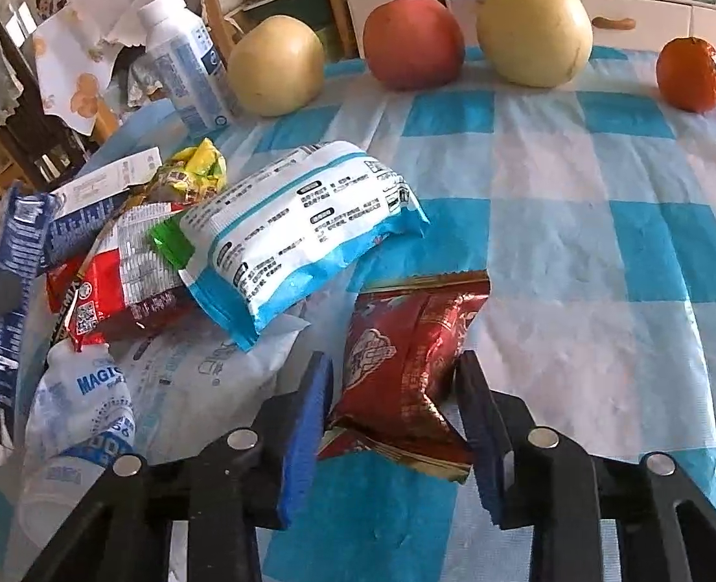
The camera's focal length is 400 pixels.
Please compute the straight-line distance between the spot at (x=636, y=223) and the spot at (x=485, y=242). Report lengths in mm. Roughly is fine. 70 millimeters
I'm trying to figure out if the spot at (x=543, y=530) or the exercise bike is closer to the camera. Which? I can't see the exercise bike here.
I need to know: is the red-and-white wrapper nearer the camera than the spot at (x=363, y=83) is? yes
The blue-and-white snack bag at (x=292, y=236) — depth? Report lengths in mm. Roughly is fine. Roughly 138 millimeters.
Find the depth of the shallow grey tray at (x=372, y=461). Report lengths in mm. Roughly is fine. I'd need a view that shows the shallow grey tray, and this one doesn't.
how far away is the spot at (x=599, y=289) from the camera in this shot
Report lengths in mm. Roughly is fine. Roughly 130 millimeters from the viewpoint.
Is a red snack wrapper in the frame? yes
